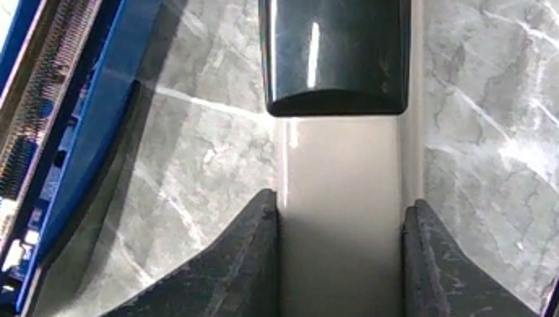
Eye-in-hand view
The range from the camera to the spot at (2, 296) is 155 millimeters.
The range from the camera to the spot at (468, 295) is 94 millimeters.
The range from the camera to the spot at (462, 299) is 93 millimeters.
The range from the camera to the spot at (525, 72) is 165 millimeters.
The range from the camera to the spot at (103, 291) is 179 millimeters.
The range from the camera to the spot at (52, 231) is 159 millimeters.
